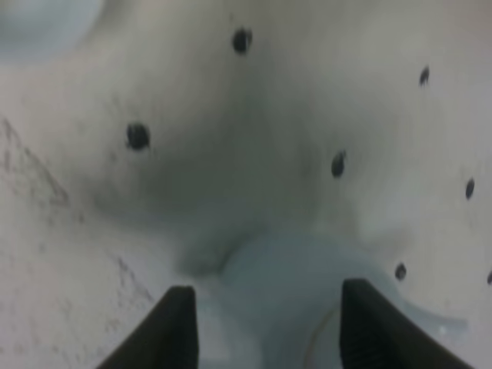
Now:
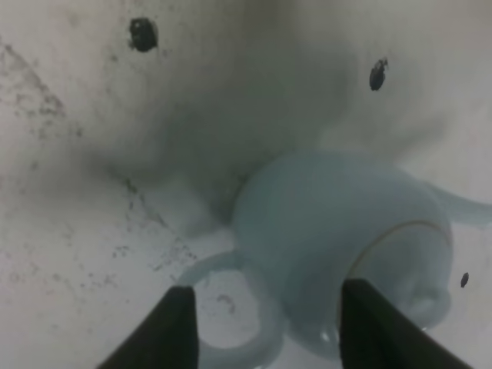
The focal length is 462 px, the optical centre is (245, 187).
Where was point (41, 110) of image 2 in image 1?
[51, 200]
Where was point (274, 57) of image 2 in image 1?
[248, 152]
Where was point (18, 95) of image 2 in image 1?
[33, 189]
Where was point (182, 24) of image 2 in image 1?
[170, 128]
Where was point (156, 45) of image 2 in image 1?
[148, 146]
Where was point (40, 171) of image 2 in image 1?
[45, 251]
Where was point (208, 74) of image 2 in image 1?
[192, 167]
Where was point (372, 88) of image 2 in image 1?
[334, 175]
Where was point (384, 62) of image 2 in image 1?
[343, 154]
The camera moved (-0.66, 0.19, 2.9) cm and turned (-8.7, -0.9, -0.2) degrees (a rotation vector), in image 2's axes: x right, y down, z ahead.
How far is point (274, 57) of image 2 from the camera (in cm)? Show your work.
Match in image 1: (248, 152)
Lens distortion: small
Without the rotation = (248, 152) rotated by (8.7, 0.9, 0.2) degrees = (256, 80)
Parallax in y = 80 - 57 = 23 px
Pixels from centre = 80 - 187 = -107 px
Depth = (focal length × move down - pixels from centre × move ahead) / parallax = (462 × 0.19 - (-107) × 2.9) / 23 = (87.78 - (-310.3)) / 23 = 398.08 / 23 = 17.3 cm
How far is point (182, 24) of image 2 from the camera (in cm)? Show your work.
Match in image 1: (170, 128)
Lens distortion: small
Without the rotation = (170, 128) rotated by (8.7, 0.9, 0.2) degrees = (176, 55)
Parallax in y = 55 - 24 = 31 px
Pixels from centre = 55 - 187 = -132 px
Depth = (focal length × move down - pixels from centre × move ahead) / parallax = (462 × 0.19 - (-132) × 2.9) / 31 = (87.78 - (-382.8)) / 31 = 470.58 / 31 = 15.2 cm
